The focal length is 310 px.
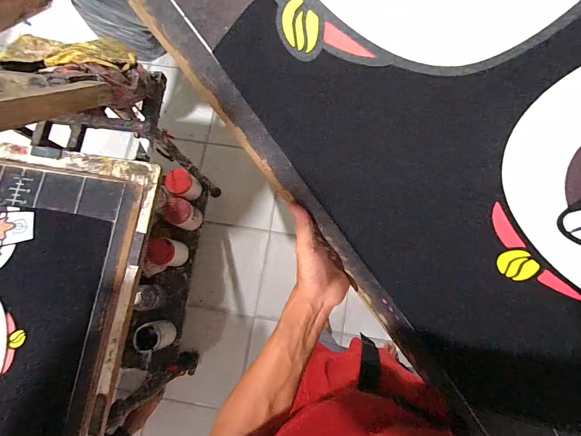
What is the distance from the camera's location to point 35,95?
441 millimetres

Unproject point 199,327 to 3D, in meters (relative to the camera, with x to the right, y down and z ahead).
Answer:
(-0.402, 0.483, 1.371)

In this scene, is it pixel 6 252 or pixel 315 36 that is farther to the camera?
pixel 6 252

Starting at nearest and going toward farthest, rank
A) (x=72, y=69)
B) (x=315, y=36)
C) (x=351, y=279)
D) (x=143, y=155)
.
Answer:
1. (x=315, y=36)
2. (x=351, y=279)
3. (x=72, y=69)
4. (x=143, y=155)

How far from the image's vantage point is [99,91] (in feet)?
1.918

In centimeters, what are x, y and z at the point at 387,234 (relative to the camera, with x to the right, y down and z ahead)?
(10.7, 1.8, 33.9)

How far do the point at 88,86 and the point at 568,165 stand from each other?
0.673 meters

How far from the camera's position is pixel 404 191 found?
30.2cm

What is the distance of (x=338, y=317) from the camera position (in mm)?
1390

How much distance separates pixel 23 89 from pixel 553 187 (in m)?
0.810

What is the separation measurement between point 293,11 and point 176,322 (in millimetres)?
1275

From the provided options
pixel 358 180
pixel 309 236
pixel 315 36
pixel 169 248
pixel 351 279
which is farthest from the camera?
pixel 169 248

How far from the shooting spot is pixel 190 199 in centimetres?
131.6

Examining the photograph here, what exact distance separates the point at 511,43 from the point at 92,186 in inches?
33.58

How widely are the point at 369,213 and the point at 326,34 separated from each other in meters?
0.177

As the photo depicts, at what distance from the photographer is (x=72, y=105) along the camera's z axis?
1.721 ft

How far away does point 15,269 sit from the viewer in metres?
0.743

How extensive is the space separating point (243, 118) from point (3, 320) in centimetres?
80.1

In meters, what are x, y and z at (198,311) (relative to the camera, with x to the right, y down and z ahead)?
(-0.405, 0.409, 1.359)

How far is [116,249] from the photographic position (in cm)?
73.9

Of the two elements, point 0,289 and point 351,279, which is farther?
point 0,289

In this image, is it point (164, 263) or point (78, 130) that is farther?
point (164, 263)

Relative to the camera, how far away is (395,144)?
0.906 ft
